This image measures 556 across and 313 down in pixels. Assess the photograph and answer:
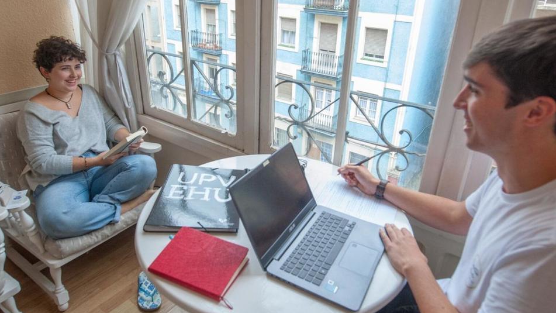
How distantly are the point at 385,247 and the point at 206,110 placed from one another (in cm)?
134

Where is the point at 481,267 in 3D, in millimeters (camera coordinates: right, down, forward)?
(423, 232, 788)

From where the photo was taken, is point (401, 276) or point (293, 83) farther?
point (293, 83)

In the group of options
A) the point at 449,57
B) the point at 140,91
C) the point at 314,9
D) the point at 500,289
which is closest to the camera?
the point at 500,289

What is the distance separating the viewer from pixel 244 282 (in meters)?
0.91

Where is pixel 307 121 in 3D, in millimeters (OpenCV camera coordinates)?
(133, -157, 1739)

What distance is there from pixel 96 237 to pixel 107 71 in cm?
92

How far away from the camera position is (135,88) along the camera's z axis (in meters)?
2.24

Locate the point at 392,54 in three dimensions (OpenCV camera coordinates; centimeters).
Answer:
(42, -37, 141)

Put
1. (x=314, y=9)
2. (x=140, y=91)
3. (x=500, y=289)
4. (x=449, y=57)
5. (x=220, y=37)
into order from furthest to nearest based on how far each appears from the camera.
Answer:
(x=140, y=91) → (x=220, y=37) → (x=314, y=9) → (x=449, y=57) → (x=500, y=289)

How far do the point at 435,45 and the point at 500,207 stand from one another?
0.70 m

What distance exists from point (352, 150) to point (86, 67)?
1537mm

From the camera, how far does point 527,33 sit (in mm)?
709

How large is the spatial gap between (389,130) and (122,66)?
1.43 metres

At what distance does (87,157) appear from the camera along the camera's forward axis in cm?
181

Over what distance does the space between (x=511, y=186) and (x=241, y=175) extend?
83 cm

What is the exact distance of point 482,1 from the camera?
1148mm

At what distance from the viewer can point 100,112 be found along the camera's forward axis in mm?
1949

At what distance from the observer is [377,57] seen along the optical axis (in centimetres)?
144

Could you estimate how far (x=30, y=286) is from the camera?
5.91 ft

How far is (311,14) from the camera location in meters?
1.54
